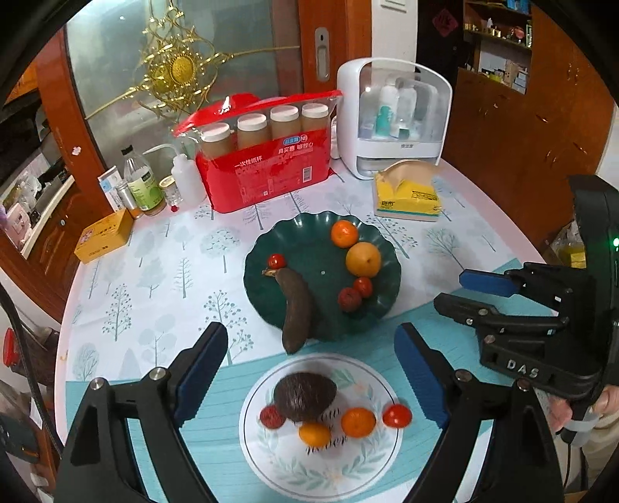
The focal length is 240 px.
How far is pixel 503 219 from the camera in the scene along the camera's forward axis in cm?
44.9

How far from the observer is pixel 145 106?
40.3cm

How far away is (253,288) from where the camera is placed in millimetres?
346

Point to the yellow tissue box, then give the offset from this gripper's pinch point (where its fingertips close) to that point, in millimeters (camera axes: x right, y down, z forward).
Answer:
[406,195], offset (190, -162, 287)

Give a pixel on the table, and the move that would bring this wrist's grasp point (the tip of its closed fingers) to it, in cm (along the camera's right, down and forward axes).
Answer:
(116, 279), offset (-41.8, 0.2, 26.5)

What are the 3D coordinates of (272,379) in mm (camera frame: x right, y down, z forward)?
(-46, 152, 281)

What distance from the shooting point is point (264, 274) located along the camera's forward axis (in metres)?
0.372

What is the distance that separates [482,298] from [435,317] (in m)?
0.108

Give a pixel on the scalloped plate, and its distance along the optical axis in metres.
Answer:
(310, 325), 0.289 metres

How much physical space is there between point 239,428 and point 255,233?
339 mm

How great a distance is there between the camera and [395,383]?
267 mm

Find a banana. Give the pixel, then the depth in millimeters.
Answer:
(294,310), 292 millimeters

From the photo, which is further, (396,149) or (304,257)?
(396,149)

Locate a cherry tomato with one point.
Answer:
(277, 261)

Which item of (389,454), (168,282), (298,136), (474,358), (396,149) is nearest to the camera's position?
(389,454)

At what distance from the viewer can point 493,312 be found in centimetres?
11.8

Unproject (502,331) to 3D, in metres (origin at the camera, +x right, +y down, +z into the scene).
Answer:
(0.116, 0.041, 0.102)

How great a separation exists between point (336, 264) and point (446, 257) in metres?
0.210

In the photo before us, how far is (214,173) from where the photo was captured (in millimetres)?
394

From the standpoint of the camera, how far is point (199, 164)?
0.380 meters

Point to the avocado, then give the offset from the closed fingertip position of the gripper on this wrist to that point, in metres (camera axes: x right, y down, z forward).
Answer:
(304,395), offset (-0.004, 0.104, 0.091)

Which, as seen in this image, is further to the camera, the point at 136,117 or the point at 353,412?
the point at 136,117

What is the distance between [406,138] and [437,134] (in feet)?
0.312
